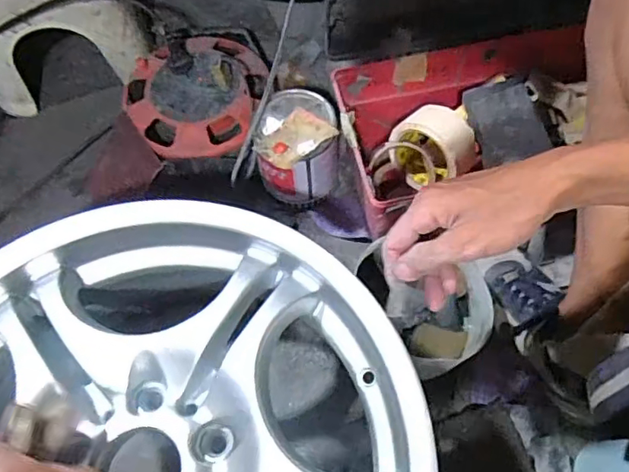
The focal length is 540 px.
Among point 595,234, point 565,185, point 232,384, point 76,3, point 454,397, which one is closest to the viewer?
point 565,185

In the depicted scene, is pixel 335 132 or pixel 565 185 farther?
pixel 335 132

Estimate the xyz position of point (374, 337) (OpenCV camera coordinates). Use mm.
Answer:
(52, 87, 462)

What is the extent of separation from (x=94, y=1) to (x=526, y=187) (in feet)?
2.000

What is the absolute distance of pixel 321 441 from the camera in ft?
2.026

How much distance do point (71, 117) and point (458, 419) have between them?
25.98 inches

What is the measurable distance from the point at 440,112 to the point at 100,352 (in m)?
0.446

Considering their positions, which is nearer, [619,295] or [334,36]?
[619,295]

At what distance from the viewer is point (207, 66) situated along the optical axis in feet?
2.378

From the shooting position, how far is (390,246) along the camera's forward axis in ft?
1.351

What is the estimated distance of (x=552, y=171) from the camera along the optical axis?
34.5 cm

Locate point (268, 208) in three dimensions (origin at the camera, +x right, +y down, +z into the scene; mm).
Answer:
(-60, -36, 721)

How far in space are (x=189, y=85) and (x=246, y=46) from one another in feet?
0.456

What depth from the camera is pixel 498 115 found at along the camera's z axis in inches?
24.84

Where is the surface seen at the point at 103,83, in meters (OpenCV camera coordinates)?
(-0.331, -0.241, 0.874)

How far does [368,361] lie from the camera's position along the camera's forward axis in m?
0.478

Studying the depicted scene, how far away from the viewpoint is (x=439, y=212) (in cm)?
38.1

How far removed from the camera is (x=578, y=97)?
2.282 ft

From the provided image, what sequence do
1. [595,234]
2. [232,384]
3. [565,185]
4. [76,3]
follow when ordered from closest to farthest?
[565,185]
[232,384]
[595,234]
[76,3]

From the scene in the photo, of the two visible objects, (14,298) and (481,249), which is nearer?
(481,249)

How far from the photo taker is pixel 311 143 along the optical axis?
0.625 metres

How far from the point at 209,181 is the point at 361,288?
0.322m

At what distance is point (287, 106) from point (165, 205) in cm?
21.8
